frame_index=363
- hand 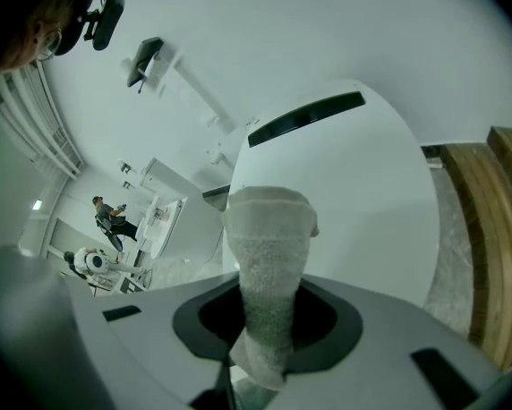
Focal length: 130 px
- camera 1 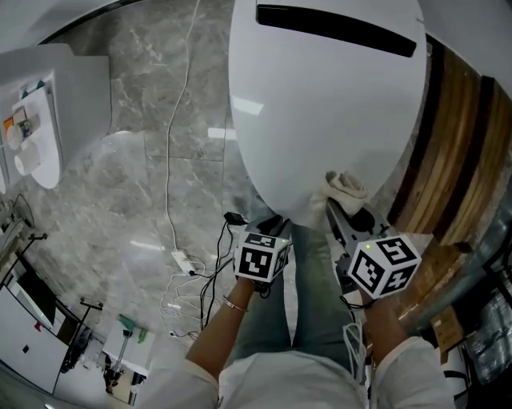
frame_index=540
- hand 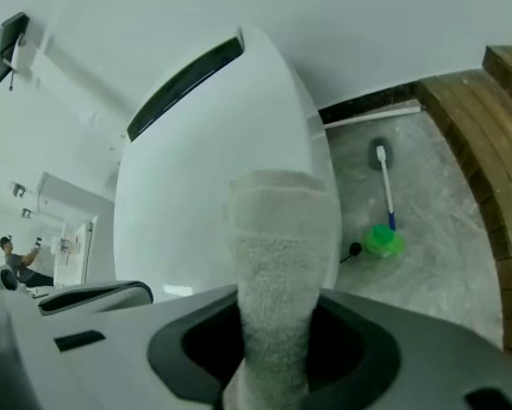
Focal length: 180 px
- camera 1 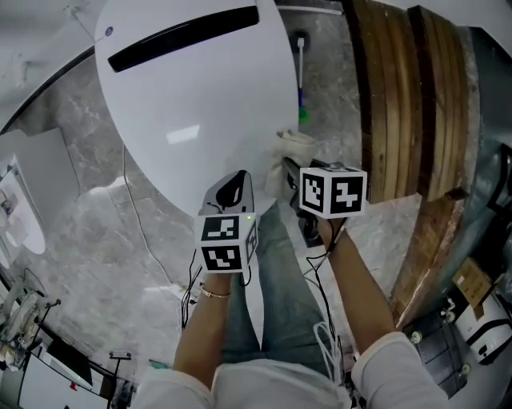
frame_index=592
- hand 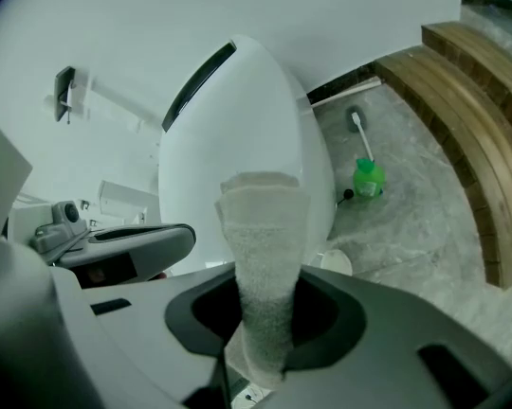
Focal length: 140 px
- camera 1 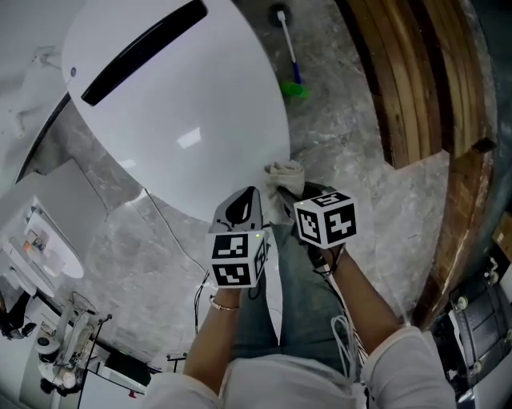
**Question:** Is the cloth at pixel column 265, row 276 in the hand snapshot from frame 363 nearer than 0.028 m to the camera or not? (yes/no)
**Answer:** no

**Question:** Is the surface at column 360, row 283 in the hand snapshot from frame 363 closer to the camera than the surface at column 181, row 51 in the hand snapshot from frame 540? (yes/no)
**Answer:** yes

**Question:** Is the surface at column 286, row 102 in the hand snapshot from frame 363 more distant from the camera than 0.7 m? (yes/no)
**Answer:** no

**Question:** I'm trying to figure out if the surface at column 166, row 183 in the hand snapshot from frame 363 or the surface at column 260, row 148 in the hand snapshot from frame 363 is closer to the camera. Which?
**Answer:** the surface at column 260, row 148 in the hand snapshot from frame 363

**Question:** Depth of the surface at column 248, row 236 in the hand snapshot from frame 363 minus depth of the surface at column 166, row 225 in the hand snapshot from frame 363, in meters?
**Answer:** -0.764 m

